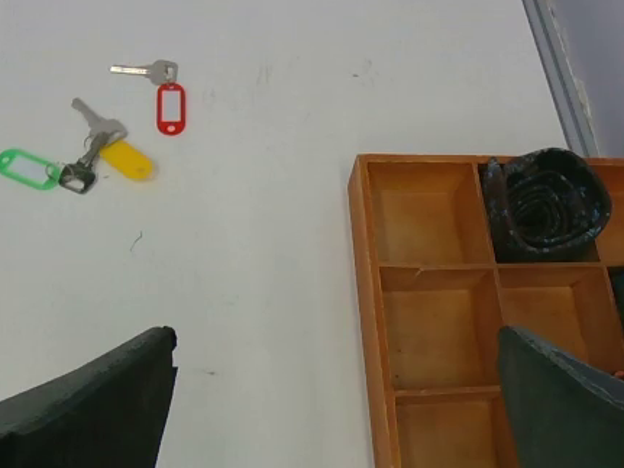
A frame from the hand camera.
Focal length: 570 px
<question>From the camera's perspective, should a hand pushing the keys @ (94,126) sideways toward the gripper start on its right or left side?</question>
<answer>Left</answer>
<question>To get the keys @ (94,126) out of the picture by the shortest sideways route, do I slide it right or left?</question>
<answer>Left</answer>
